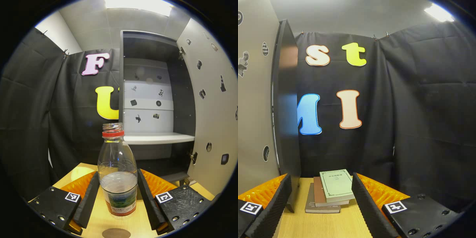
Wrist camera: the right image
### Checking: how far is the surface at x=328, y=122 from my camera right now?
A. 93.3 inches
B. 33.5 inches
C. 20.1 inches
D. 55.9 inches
B. 33.5 inches

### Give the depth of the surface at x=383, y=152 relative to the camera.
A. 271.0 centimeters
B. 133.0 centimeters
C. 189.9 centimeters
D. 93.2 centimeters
D. 93.2 centimeters

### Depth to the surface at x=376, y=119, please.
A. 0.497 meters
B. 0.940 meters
B. 0.940 meters

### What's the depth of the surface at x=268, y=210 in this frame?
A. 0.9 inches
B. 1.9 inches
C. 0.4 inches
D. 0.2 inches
B. 1.9 inches

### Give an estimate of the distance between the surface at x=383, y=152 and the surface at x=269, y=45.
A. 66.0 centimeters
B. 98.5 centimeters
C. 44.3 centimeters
B. 98.5 centimeters

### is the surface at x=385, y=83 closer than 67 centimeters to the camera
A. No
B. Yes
A. No

